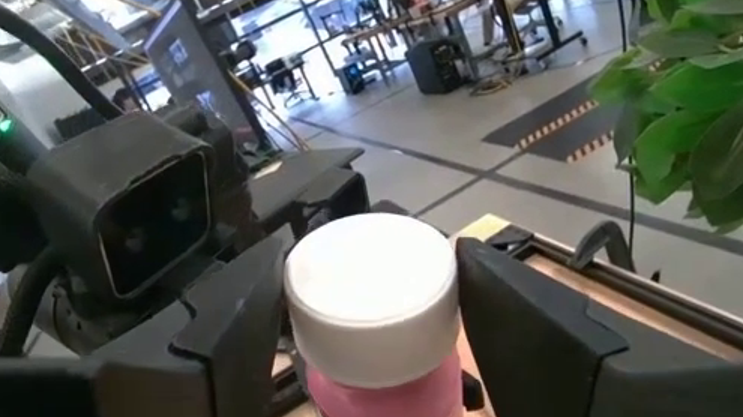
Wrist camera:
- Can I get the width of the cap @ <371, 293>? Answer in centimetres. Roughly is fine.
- I'd estimate 3cm.
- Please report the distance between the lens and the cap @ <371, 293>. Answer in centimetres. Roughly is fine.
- About 9cm from the camera.
